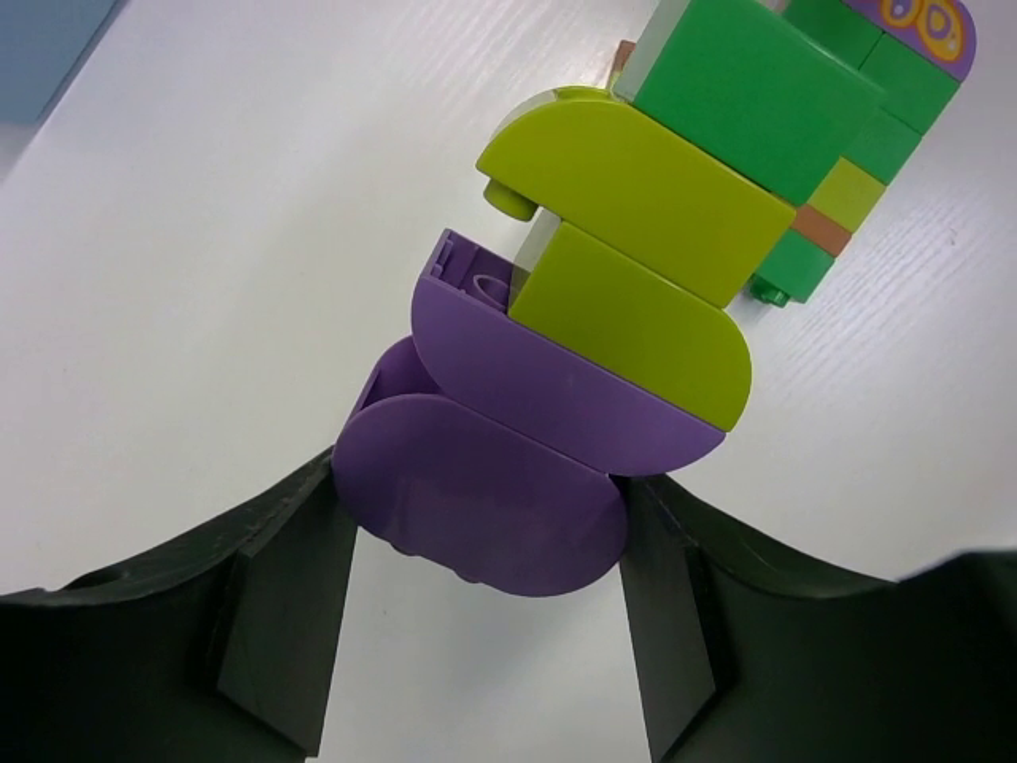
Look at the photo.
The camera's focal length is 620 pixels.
(1) If the lime-green lego at (588, 298) drifted to the left in the image, would it gain clearance from the green brick at (919, 88)?
[A] yes
[B] no
Solution: [A]
(2) Suppose the lime-green lego at (588, 298) is to be moved into the green brick at (919, 88)'s column of the photo. Is the needed shift toward the right?
[A] no
[B] yes
Solution: [B]
(3) If a photographer sorted just the lime-green lego at (588, 298) and the green brick at (919, 88) into near and far layers, would the lime-green lego at (588, 298) go in the background or the foreground?
[A] the background
[B] the foreground
Solution: [B]
